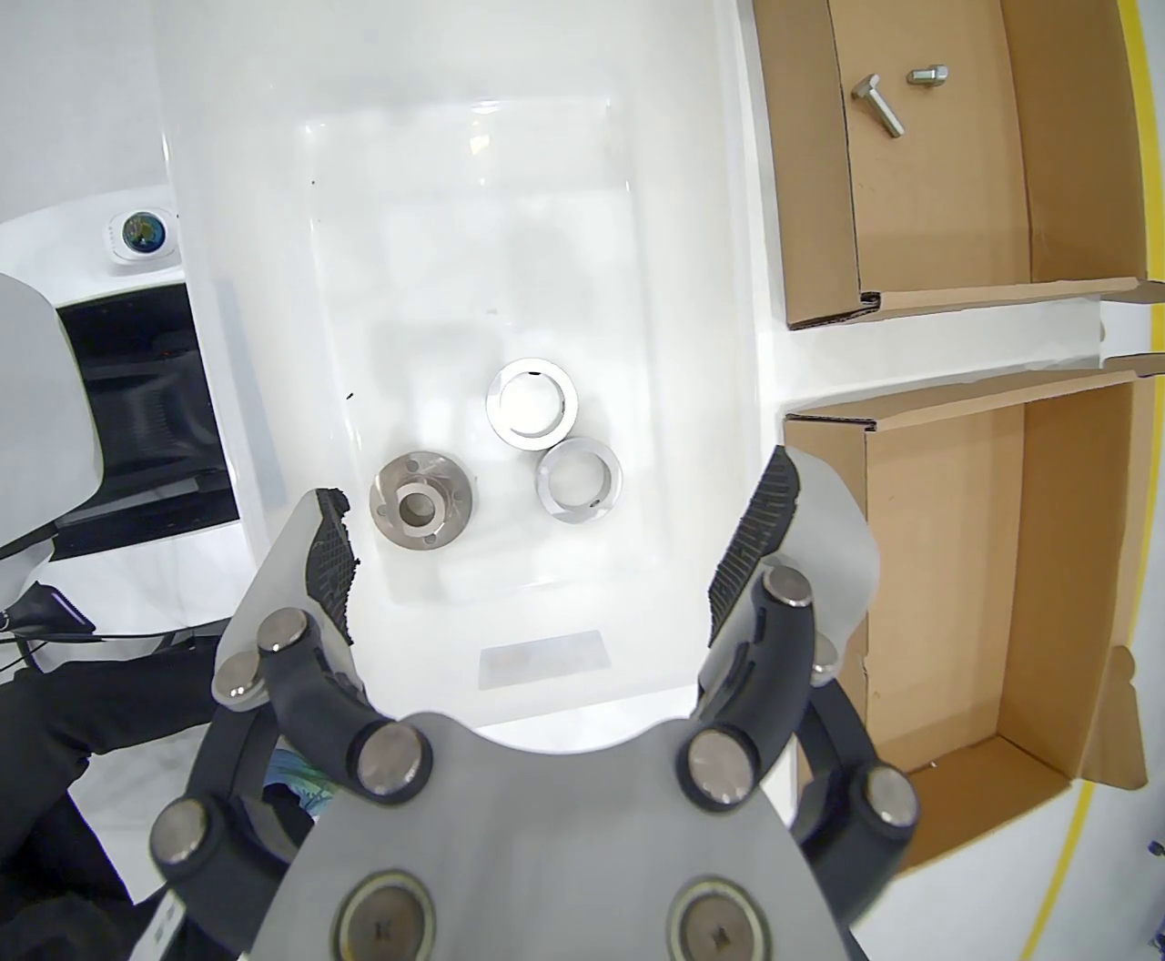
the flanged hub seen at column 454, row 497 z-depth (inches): 9.6
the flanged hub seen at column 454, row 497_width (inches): 2.2
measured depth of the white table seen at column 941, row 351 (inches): 11.0
